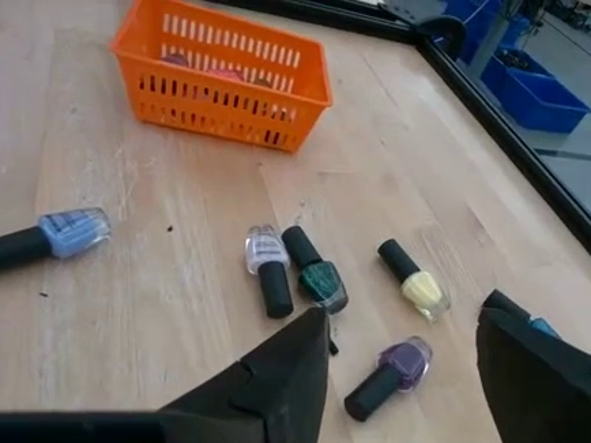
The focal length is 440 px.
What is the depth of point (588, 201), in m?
2.472
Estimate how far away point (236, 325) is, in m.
0.240
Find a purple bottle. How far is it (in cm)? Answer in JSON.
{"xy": [405, 360], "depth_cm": 24.3}
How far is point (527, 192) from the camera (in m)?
0.465
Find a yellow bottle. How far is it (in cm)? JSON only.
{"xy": [420, 288], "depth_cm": 28.9}
